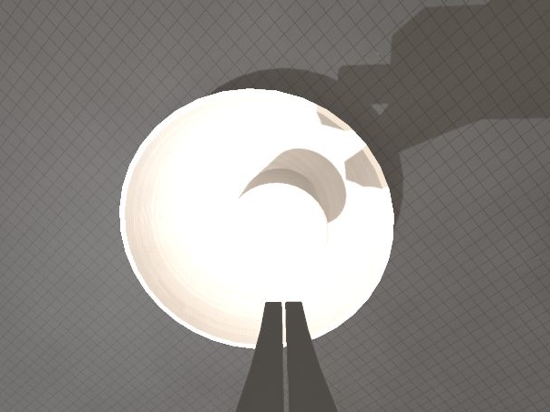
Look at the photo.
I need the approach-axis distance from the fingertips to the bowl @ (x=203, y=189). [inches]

4.5 in

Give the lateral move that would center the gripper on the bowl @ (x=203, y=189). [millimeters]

53 mm left

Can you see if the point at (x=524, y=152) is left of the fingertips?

no

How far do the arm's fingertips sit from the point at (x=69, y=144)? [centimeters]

19.7 cm

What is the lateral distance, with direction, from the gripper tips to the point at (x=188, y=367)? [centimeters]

7.6 cm left

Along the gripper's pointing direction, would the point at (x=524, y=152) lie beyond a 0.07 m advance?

yes

